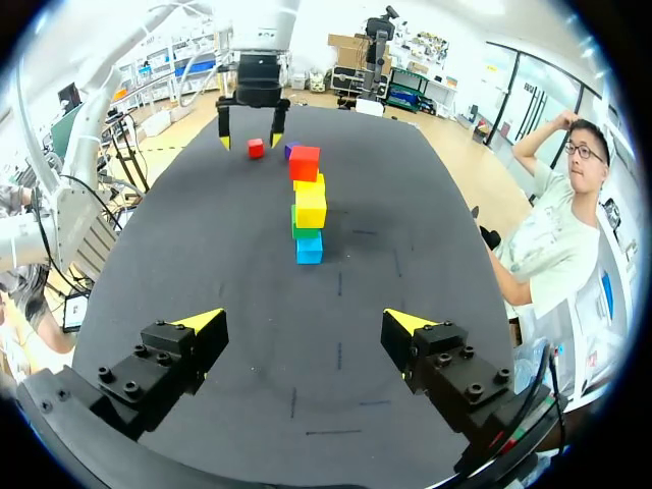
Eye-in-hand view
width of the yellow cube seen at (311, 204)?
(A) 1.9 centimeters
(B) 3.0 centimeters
(B)
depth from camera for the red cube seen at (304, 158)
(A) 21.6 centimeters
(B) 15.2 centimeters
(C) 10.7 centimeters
(A)
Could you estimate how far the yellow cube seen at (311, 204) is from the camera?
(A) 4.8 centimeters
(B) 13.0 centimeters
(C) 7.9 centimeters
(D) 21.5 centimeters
(D)
